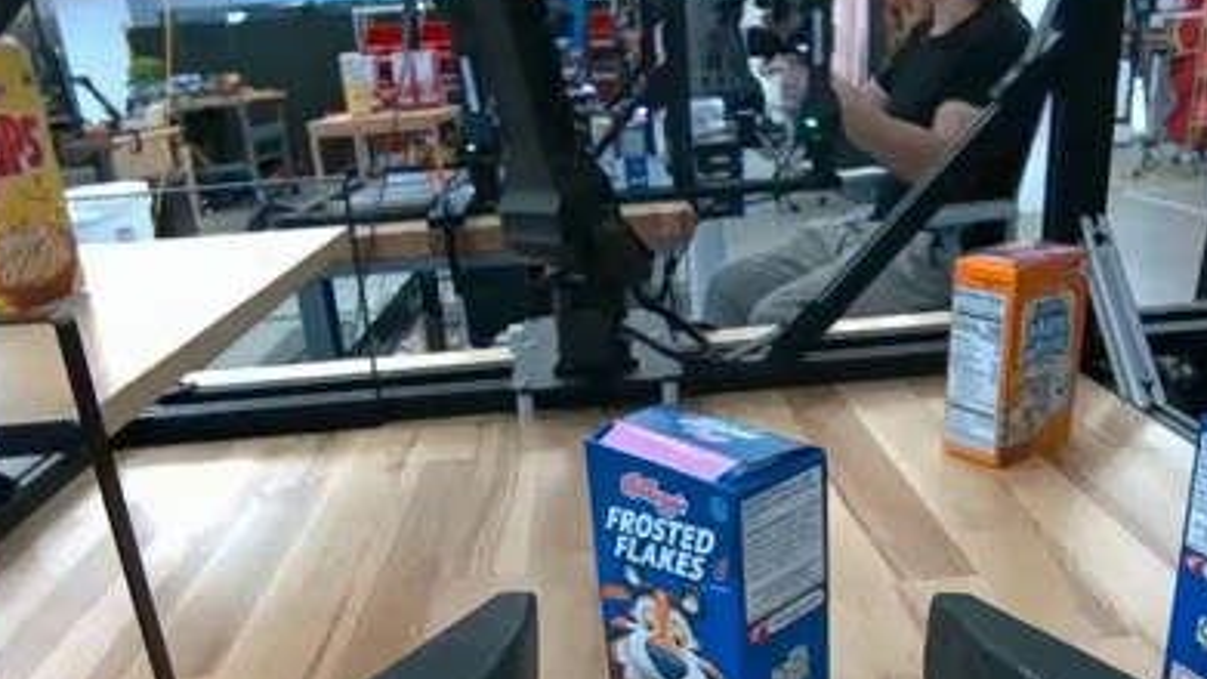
(1) what depth is the orange box seen at x=1023, y=279 at
Tell me briefly.
Solution: Around 553 mm.
(2) The orange box seen at x=1023, y=279 — real length? Tell me briefly.
Solution: Roughly 130 mm at its longest.
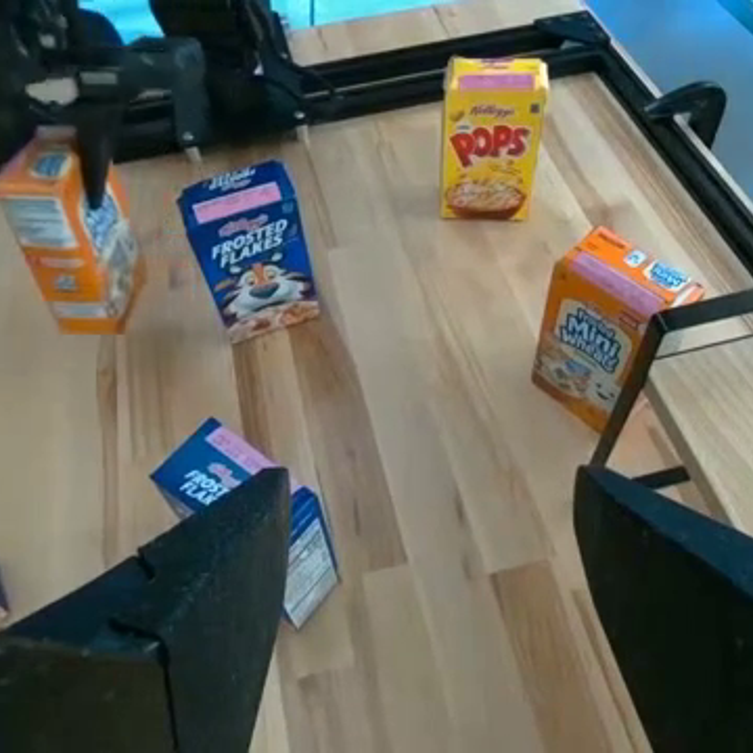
(3) what depth is the blue box seen at x=241, y=208 at
Tell me briefly.
Solution: Around 428 mm.
(4) The yellow cereal box seen at x=496, y=93 — real length? Tell me briefly.
Solution: Roughly 127 mm at its longest.
